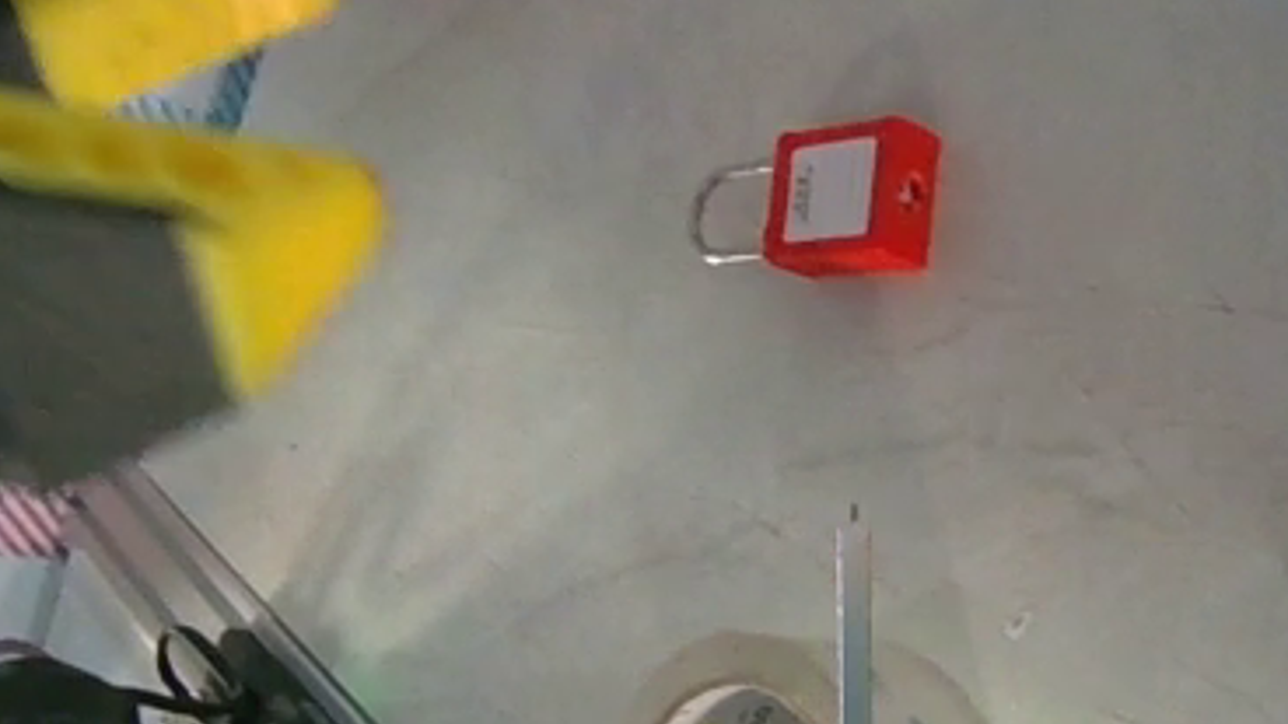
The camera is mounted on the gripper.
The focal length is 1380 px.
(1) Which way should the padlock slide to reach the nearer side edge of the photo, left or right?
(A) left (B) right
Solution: (B)
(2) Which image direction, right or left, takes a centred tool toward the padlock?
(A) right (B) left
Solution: (A)
